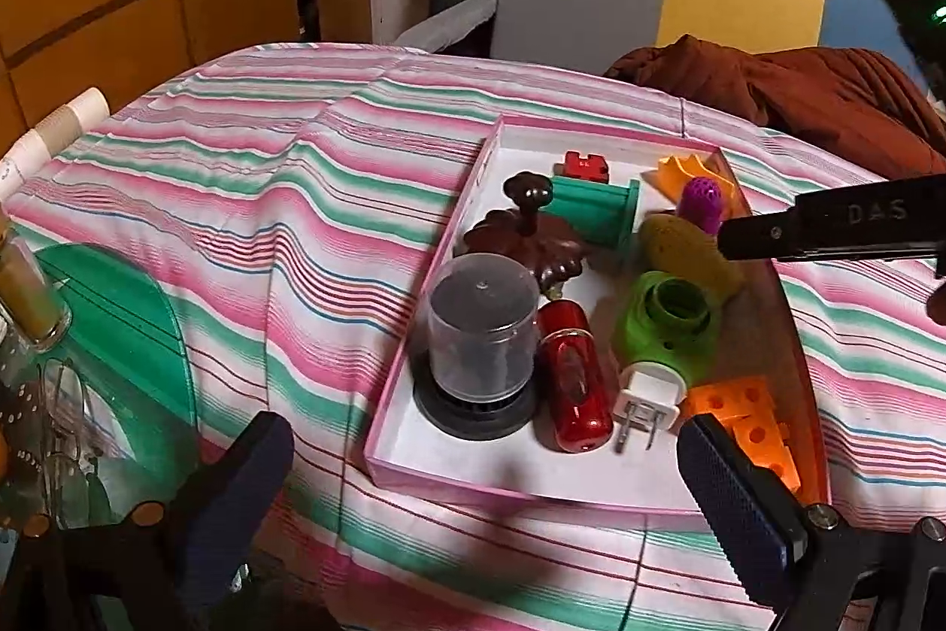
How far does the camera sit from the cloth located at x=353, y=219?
30.7 cm
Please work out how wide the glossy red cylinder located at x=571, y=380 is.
2.4 cm
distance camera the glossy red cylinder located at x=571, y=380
18.6 cm
